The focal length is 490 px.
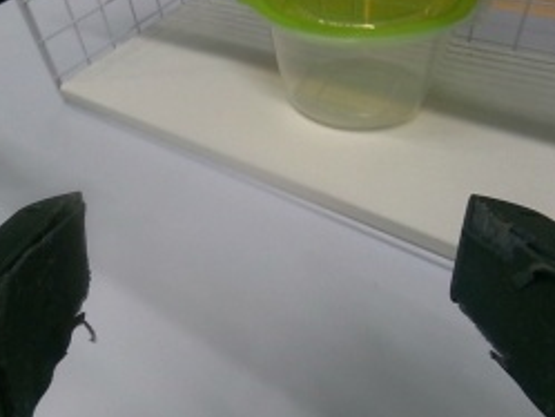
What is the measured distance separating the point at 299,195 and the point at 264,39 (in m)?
0.143

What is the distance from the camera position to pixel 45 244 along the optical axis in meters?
0.074

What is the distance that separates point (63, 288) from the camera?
0.081m

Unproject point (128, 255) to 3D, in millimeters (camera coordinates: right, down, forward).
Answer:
(-71, 22, 224)

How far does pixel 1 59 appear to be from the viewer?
37.2 centimetres

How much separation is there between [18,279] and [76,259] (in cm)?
2.0

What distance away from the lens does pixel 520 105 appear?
0.256 m

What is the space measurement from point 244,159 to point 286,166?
22mm

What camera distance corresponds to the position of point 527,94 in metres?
0.263

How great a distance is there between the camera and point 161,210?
0.797ft

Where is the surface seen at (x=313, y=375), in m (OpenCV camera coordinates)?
(0.012, 0.061, 0.181)

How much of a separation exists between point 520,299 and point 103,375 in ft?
0.524

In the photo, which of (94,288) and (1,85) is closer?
(94,288)

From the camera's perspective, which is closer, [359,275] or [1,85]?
[359,275]

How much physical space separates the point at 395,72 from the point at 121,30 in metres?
0.259

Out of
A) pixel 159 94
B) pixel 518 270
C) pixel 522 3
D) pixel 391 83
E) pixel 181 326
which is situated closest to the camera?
pixel 518 270

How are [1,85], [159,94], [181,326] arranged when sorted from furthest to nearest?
[1,85] → [159,94] → [181,326]

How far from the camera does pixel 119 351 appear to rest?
190 mm

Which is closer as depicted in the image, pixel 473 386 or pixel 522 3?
pixel 473 386

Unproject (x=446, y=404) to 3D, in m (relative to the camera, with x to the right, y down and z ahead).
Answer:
(0.057, 0.066, 0.172)

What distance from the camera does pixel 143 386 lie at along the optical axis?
0.180 meters

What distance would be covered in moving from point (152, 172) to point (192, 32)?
0.134 metres

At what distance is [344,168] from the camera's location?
9.26 inches
